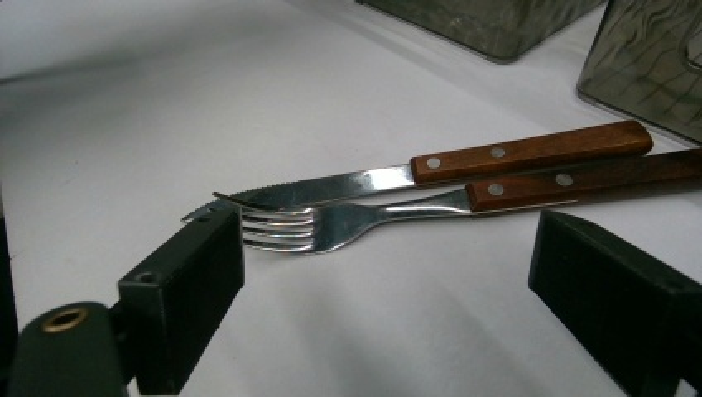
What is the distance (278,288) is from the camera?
0.139m

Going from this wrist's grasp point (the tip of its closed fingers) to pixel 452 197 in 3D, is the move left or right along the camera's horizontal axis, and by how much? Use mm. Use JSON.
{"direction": "right", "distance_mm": 33}

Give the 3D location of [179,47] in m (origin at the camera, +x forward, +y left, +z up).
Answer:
(0.283, 0.135, 0.120)

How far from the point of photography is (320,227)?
15.2 centimetres

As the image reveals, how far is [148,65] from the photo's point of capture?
27.1 cm

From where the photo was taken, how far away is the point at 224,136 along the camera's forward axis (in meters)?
0.203

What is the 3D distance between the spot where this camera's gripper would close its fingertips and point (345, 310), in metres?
0.039

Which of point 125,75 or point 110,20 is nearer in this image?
point 125,75

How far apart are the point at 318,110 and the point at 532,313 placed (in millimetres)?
147

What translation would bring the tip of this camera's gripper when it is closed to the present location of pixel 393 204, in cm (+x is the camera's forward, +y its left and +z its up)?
(4.0, -0.9, 0.4)

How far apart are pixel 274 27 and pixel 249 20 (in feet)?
0.097

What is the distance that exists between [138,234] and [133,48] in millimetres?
205

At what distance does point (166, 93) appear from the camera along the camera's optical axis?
241 millimetres

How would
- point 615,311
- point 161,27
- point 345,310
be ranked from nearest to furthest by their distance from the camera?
point 615,311 < point 345,310 < point 161,27

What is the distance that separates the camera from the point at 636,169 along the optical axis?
5.47 inches

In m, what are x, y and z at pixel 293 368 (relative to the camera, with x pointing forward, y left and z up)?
(0.119, 0.019, -0.056)

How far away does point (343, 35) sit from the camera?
0.255 metres

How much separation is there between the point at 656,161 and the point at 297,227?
14.6 cm

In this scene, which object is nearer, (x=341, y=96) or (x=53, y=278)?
(x=53, y=278)

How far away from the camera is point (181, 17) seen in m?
0.319

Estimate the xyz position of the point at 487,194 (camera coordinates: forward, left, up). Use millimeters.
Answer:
(141, -54, 2)

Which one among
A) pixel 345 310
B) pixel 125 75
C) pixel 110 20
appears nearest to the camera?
pixel 345 310

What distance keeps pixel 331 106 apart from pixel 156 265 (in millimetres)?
156

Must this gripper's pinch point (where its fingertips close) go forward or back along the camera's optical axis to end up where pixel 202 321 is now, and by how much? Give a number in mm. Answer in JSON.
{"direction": "back", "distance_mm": 41}

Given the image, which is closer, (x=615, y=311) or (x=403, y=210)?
(x=615, y=311)

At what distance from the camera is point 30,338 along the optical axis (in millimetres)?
54
